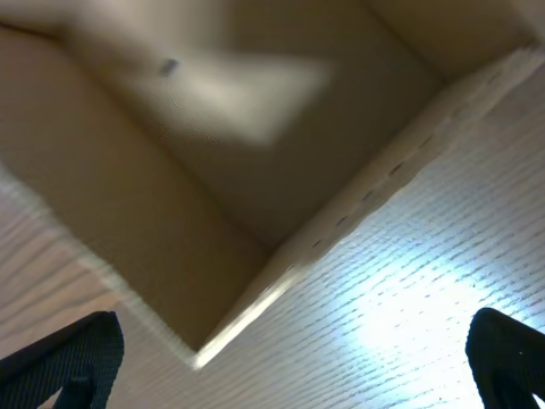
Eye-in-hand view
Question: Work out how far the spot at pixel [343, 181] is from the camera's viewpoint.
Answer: 0.197 m.

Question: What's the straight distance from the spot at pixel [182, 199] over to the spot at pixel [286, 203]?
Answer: 0.057 m.

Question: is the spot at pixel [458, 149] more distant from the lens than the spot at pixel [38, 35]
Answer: No.

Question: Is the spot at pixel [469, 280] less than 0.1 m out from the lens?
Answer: No.

